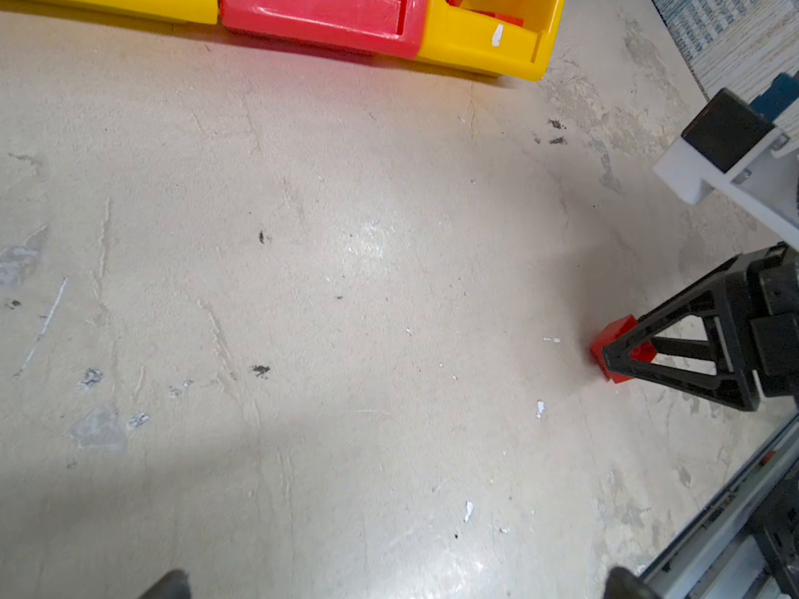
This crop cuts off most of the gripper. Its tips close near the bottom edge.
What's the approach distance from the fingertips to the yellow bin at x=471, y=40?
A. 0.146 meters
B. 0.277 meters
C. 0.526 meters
B.

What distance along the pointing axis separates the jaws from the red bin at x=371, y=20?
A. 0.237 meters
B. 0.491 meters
A.

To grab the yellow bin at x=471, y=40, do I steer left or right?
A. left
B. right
B.

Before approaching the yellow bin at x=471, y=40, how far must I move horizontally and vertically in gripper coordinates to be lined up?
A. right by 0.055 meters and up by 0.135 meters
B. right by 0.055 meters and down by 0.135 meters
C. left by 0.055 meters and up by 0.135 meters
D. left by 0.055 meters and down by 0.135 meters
A.

